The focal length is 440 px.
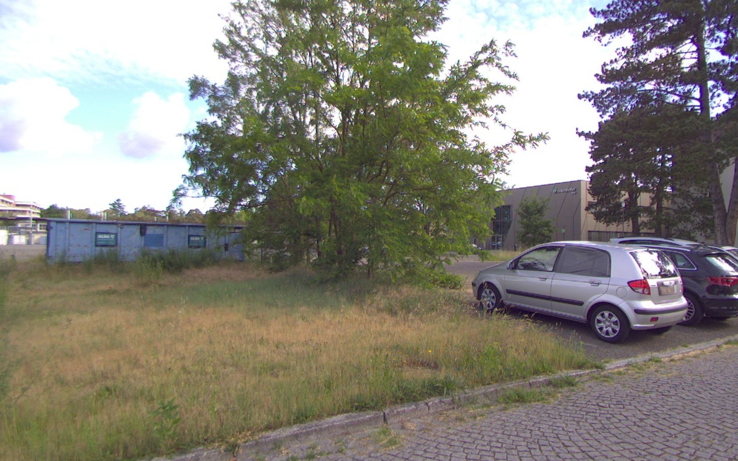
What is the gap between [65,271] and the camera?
43.5 ft

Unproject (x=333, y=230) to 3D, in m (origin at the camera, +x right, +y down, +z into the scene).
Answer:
(-1.08, 0.01, 13.59)

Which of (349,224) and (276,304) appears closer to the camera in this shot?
(276,304)

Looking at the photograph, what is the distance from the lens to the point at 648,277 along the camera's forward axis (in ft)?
21.4

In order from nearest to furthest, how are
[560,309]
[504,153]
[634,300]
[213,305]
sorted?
[634,300] < [560,309] < [213,305] < [504,153]

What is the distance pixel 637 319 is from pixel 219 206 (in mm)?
11420

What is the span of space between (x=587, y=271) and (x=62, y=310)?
30.1 feet

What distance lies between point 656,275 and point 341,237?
712 cm

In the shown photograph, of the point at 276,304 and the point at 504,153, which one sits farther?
the point at 504,153

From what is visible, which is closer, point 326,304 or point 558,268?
point 558,268

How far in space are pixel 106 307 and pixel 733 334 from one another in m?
11.2

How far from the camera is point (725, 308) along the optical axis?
7753 millimetres

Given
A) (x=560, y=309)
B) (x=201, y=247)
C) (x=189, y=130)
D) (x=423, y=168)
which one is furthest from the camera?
(x=201, y=247)

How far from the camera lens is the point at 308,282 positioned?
409 inches

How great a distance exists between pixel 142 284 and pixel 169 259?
336 cm

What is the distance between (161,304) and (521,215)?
51109 millimetres

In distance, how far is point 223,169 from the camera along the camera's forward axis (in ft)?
45.3

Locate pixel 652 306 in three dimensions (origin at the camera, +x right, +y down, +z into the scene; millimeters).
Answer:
(4251, 1092, 6444)

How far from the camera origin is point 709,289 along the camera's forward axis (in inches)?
306

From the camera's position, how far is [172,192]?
12.7m

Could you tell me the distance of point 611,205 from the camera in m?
49.1

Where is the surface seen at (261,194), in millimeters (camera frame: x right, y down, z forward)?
(-3510, -1133, 14399)

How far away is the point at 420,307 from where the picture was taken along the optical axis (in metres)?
8.11
